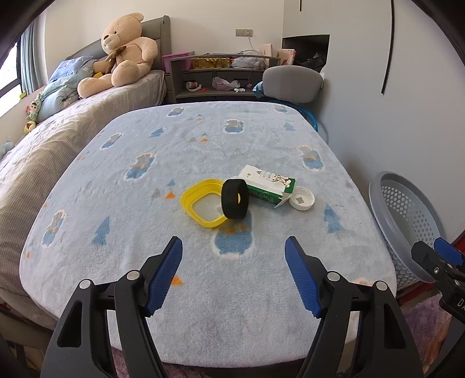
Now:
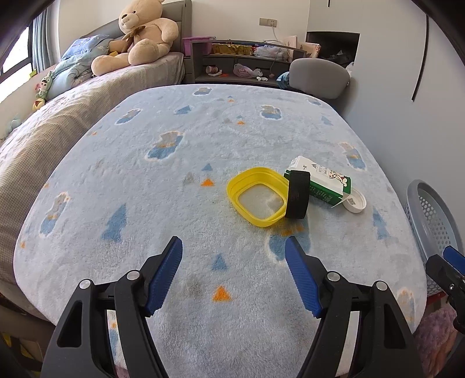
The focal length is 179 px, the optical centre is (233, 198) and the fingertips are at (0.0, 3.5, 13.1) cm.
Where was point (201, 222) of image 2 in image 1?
[163, 227]
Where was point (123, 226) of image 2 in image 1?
[107, 233]
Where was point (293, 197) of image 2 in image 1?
[228, 201]
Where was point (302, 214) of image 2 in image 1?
[241, 215]
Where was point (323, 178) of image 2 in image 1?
[264, 182]
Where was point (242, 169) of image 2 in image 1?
[198, 181]
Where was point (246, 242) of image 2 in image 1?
[195, 240]
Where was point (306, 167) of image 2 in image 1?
[250, 175]
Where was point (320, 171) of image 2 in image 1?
[264, 176]
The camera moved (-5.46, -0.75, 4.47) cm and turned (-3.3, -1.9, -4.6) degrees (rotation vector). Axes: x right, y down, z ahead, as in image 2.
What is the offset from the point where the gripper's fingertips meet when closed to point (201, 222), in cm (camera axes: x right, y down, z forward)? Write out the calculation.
Match in image 1: (163, 227)
Lens distortion: too large to triangulate
Depth ~ 18.3 cm
Right of the camera = (x - centre x) * depth / focal length = (201 - 233) * 18.3 / 179 = -3.3 cm
Down from the camera = (y - centre y) * depth / focal length = (222 - 198) * 18.3 / 179 = 2.5 cm
From the fingertips = (right, down, depth) - fingertips = (-3.3, 2.5, 18.3) - (0.0, 3.5, 13.1) = (-3.3, -1.0, 5.2) cm
Is that point where the fingertips would close? no
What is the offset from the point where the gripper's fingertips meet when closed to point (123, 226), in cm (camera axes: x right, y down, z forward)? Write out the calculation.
Match in image 1: (107, 233)
Lens distortion: too large to triangulate
Depth ~ 17.2 cm
Right of the camera ~ -12.3 cm
Down from the camera ~ 3.2 cm
From the fingertips = (right, down, depth) - fingertips = (-12.3, 3.2, 17.2) - (0.0, 3.5, 13.1) = (-12.3, -0.3, 4.1) cm
Is that point where the fingertips would close? no
